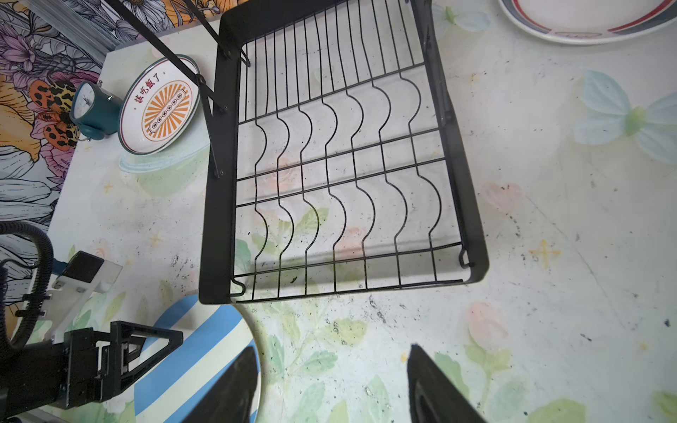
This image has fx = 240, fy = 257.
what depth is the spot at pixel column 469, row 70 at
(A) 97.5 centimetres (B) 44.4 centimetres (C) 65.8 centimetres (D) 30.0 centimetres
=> (D)
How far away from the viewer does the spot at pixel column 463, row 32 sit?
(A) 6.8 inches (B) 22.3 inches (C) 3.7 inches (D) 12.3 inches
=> (D)
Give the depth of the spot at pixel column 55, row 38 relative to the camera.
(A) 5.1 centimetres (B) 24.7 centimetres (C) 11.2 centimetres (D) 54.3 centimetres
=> (D)
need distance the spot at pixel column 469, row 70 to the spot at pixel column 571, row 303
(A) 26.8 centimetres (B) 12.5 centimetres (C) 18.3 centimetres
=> (A)
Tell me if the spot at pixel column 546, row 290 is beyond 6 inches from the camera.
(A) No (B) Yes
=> (B)
